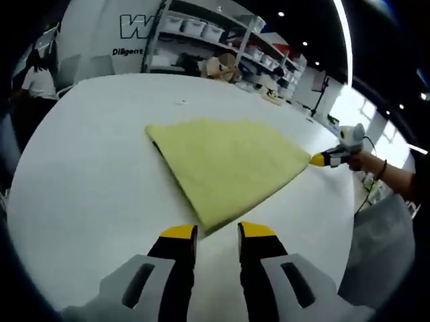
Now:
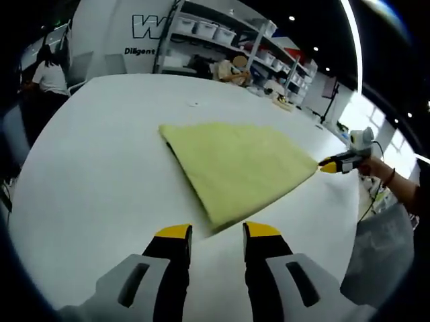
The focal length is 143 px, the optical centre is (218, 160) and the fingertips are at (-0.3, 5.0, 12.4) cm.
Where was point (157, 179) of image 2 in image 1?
[145, 181]
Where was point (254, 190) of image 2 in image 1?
[246, 188]
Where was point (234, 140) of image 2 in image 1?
[223, 137]
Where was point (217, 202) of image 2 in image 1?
[207, 202]
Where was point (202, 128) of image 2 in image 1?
[189, 126]
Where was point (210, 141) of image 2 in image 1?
[198, 139]
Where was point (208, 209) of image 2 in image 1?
[198, 210]
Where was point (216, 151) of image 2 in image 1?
[204, 149]
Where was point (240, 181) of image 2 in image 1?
[231, 178]
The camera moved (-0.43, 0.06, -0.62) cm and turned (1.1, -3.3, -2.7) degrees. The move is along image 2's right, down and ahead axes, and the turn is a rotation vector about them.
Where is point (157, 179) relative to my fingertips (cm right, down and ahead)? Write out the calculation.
Same point in image 1: (145, 181)
Lens distortion: small
Corrected for the turn = (145, 181) rotated by (-1.1, 3.3, 2.7) degrees = (154, 180)
Parallax in x = 154 − 157 = -3 px, too small to triangulate
Estimated depth ≈ 17.5 cm
Right of the camera ≈ -8.0 cm
Down from the camera ≈ 2.4 cm
Offset = (right, down, depth) − fingertips = (-8.0, 2.4, 17.5) − (-0.3, 5.0, 12.4) = (-7.7, -2.6, 5.1) cm
Is that point where the fingertips would close? no
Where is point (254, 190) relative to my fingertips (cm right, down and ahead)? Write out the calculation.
Same point in image 1: (246, 188)
Lens distortion: small
Corrected for the turn = (246, 188) rotated by (-1.1, 3.3, 2.7) degrees = (253, 193)
Parallax in y = 193 − 190 = 3 px, too small to triangulate
Estimated depth ≈ 21.0 cm
Right of the camera ≈ 5.6 cm
Down from the camera ≈ 4.6 cm
Offset = (right, down, depth) − fingertips = (5.6, 4.6, 21.0) − (-0.3, 5.0, 12.4) = (5.9, -0.4, 8.6) cm
Is that point where the fingertips would close? no
